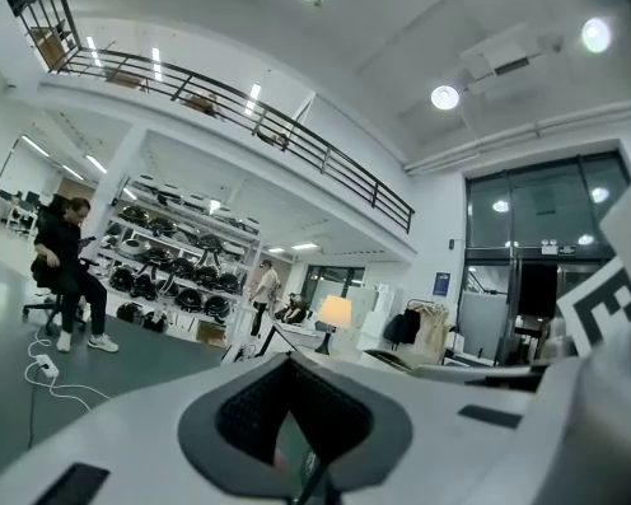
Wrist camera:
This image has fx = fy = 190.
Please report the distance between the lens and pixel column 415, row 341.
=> I'd say 348 cm.
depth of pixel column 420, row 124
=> The depth is 415 cm.
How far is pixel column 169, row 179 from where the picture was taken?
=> Depth: 368 cm.
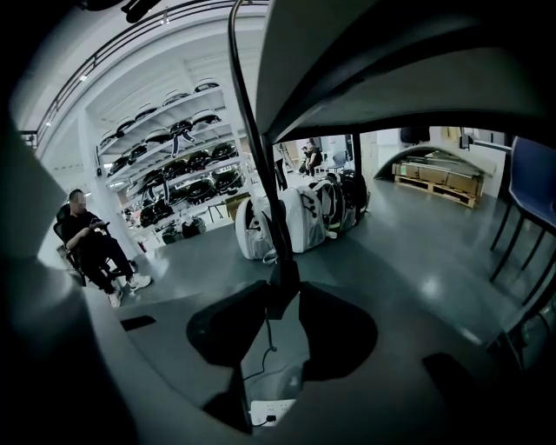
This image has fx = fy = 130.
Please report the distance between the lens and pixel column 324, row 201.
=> I'd say 80 cm.
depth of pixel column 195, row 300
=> The depth is 65 cm.
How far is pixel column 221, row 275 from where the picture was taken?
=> Depth: 82 cm.
